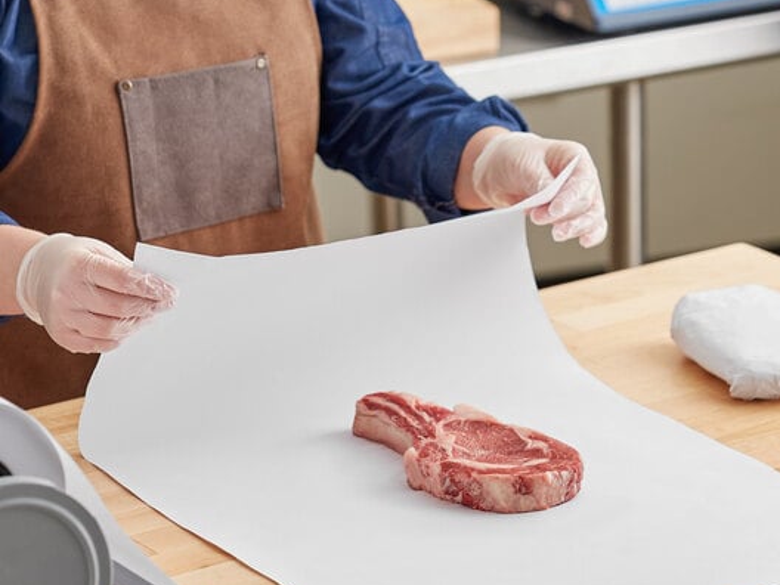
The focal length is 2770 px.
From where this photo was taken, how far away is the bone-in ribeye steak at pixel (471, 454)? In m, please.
2.73 m
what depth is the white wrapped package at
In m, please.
2.93 m
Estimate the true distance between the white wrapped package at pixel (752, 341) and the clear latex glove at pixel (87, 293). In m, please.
0.73 m
